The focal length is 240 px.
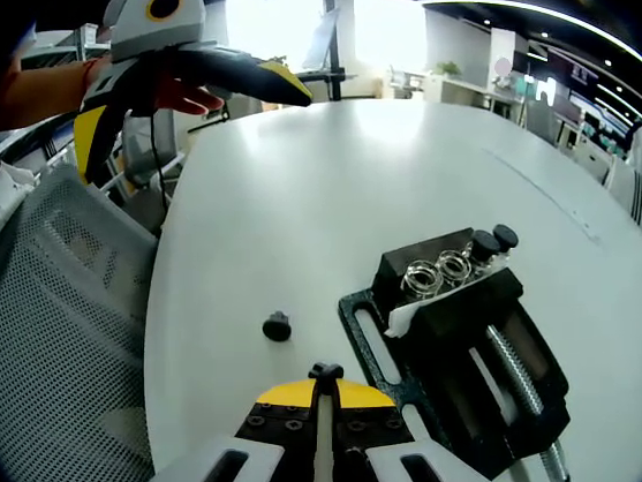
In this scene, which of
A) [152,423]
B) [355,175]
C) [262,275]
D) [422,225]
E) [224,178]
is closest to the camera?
[152,423]

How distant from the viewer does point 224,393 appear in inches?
4.72

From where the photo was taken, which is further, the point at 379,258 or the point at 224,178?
the point at 224,178

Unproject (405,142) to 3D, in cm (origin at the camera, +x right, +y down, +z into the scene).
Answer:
(14.8, -17.7, 39.1)

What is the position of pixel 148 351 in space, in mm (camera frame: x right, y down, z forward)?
(-133, 81, 139)

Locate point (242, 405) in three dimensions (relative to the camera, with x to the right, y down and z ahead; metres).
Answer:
(-0.047, 0.096, 0.115)

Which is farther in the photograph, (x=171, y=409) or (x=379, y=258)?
(x=379, y=258)

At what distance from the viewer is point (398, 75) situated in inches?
135.39

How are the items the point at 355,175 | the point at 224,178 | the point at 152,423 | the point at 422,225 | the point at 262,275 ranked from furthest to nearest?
the point at 224,178 > the point at 355,175 > the point at 422,225 > the point at 262,275 > the point at 152,423

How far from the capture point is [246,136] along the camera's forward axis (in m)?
0.465

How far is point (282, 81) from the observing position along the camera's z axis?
13.6 centimetres

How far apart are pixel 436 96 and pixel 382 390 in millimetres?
4029

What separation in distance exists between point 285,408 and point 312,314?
90mm

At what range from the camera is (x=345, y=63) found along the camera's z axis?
3.633 metres

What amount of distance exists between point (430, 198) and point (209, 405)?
28.3cm

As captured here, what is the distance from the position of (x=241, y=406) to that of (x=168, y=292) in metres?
0.121

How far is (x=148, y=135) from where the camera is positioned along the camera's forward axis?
40.46 inches

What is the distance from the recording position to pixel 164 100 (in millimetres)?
179

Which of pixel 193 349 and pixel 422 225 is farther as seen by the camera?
pixel 422 225

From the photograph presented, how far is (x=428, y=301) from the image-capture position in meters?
0.111

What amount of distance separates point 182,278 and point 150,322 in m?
0.050

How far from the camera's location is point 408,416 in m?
0.103

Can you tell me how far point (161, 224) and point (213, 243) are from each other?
92.6 cm
